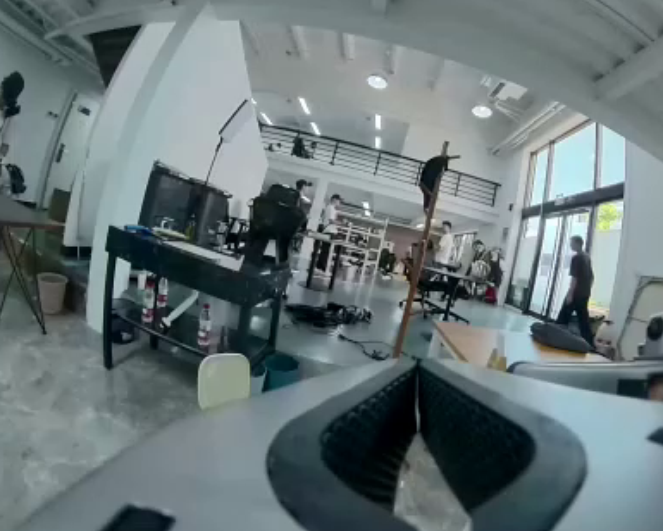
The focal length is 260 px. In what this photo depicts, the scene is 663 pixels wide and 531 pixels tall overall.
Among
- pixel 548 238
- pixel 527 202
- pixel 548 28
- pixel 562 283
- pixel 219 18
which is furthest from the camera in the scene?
pixel 527 202

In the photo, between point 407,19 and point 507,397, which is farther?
point 407,19

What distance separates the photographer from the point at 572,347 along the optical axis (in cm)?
107.2

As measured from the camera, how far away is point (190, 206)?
107.95 inches

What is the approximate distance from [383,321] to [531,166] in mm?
5594

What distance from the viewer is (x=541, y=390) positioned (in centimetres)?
6.0

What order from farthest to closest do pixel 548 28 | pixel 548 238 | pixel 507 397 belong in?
pixel 548 238 > pixel 548 28 > pixel 507 397

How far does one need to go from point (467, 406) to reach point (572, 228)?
557.0 cm

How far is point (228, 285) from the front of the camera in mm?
1260

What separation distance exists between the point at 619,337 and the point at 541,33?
3.61 metres

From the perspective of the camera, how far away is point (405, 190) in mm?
5639

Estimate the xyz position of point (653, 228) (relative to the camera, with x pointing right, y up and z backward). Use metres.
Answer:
(3.852, 0.309, -1.593)

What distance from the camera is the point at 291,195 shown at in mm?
2488

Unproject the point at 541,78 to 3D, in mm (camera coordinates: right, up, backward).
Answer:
(1483, 1405, -1198)

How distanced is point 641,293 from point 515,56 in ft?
10.45

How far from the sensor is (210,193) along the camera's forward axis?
3.08m

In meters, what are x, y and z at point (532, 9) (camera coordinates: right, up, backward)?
(1.195, 1.705, -0.862)

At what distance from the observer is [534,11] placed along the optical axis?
868 millimetres

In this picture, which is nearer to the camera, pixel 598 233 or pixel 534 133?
pixel 598 233

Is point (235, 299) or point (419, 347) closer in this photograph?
point (235, 299)

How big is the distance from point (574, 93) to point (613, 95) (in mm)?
325

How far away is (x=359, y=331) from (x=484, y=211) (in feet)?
16.59

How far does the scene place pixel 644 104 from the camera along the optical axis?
88.3cm
